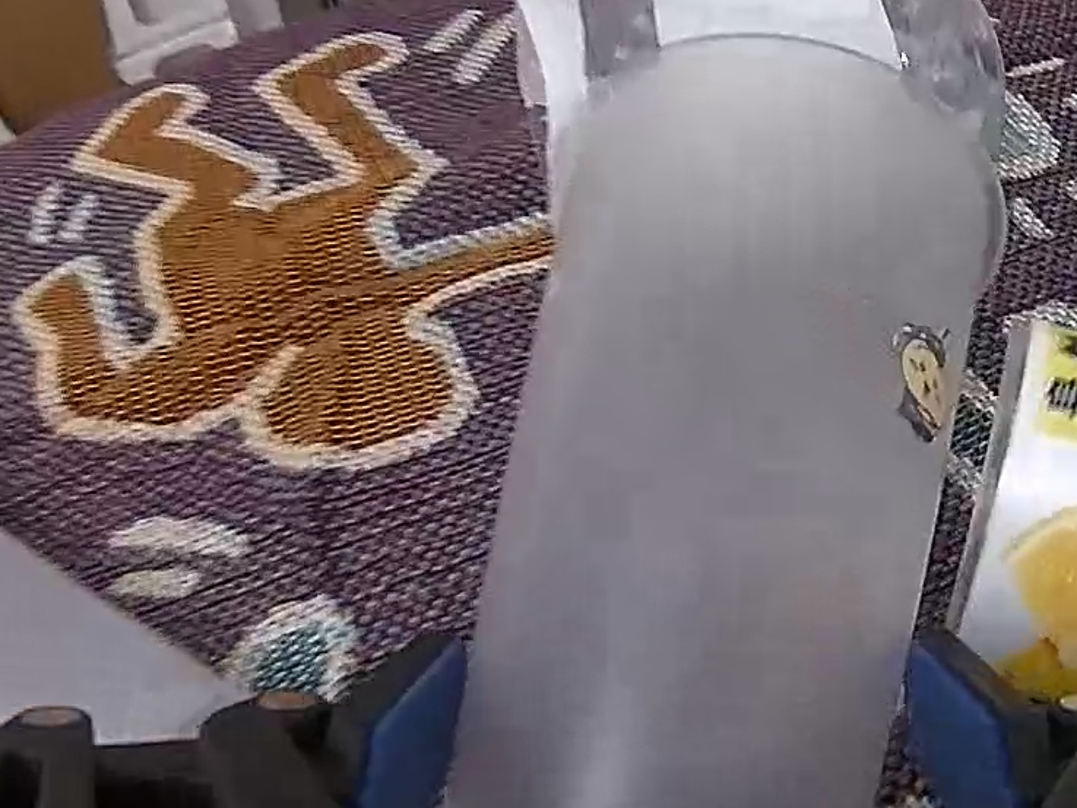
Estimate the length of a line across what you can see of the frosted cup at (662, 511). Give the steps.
True size ≈ 5.8 cm
Edge pixels: (504, 483), (925, 558)
Apparent size = √((925 − 504)² + (558 − 483)²) = 428 px
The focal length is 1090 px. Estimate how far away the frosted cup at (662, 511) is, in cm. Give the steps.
Distance from the camera = focal length × true size / apparent size = 1090 × 5.8 / 428 = 14.8 cm
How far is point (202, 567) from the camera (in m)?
0.205
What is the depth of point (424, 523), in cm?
21.1
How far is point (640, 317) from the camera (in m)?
0.150
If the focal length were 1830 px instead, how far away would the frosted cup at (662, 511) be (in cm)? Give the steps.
Distance from the camera = focal length × true size / apparent size = 1830 × 5.8 / 428 = 24.8 cm
